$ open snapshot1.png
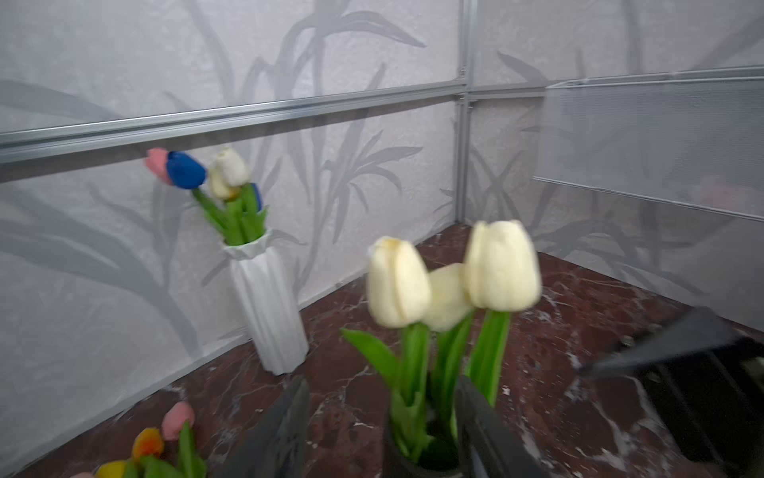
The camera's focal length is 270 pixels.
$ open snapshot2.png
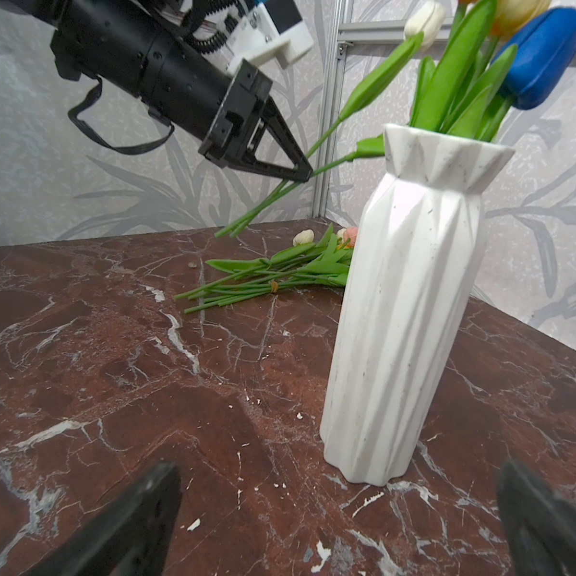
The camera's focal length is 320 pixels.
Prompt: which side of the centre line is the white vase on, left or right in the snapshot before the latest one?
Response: left

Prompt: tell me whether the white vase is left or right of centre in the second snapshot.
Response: right

